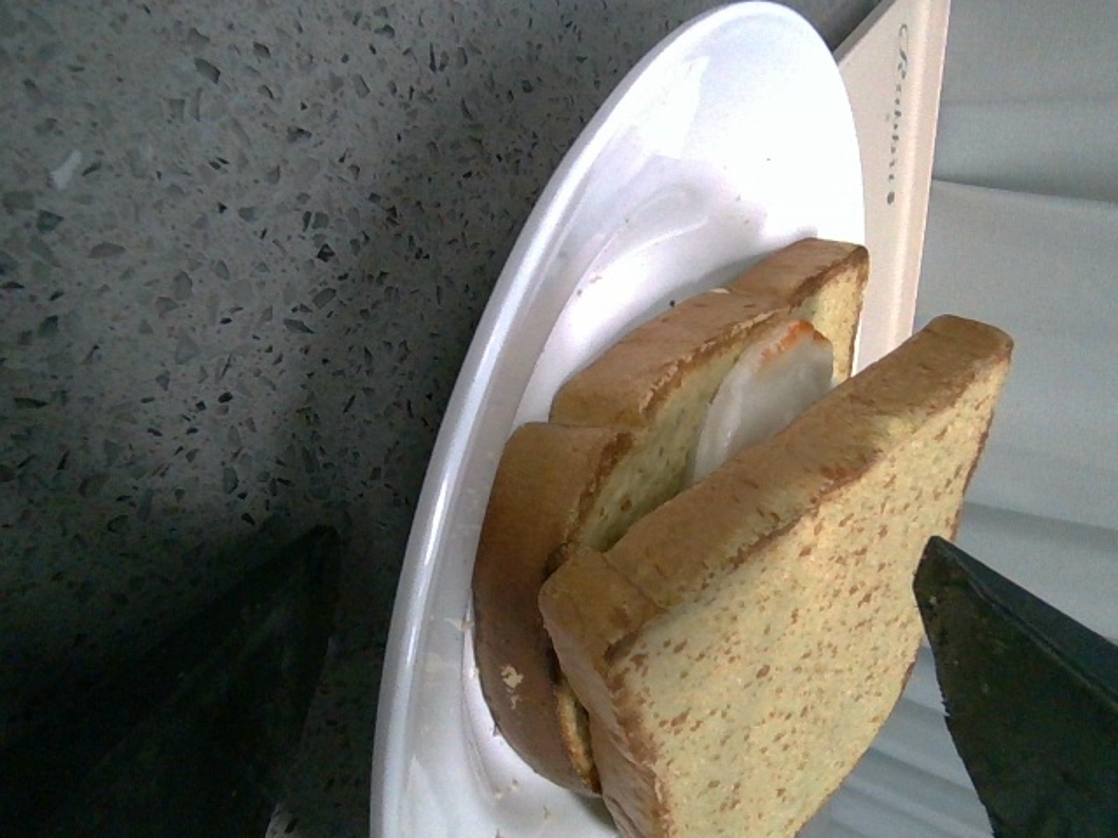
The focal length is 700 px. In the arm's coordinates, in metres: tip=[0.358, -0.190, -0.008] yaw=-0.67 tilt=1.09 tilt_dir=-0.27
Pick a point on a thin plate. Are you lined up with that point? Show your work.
Thin plate: at (720, 156)
Going straight down, the gripper lands at: (617, 575)
Gap right in the image ≈ 0.057 m
Gap up in the image ≈ 0.070 m
Image right, in the arm's axes = (cos(yaw), sin(yaw)) = (cos(-0.67), sin(-0.67)) = (0.784, -0.621)
Image up, in the arm's axes = (-sin(yaw), cos(yaw)) = (0.621, 0.784)
Move = gap right × image right + gap up × image up = 0.057 × (0.784, -0.621) + 0.070 × (0.621, 0.784) = (0.088, 0.019) m
Target = tip + move = (0.358, -0.190) + (0.088, 0.019) = (0.446, -0.171) m
Distance to move = √(0.088² + 0.019²) = 0.090 m
Lined up (within 0.02 m)? 0.090 ≥ 0.02, so no
